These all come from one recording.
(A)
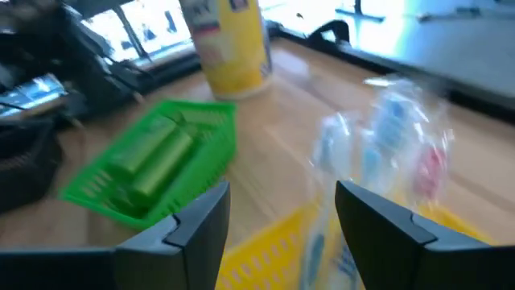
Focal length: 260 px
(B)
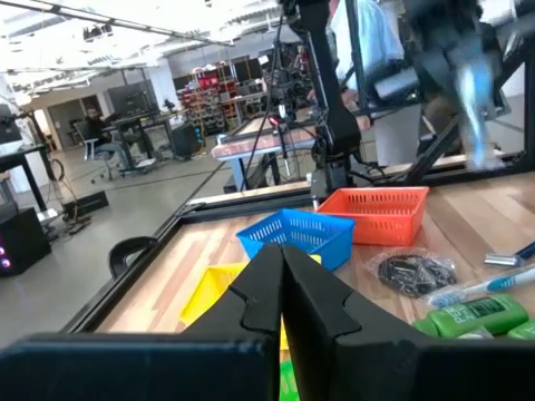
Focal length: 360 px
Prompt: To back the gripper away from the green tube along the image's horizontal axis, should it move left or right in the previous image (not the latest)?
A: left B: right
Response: B

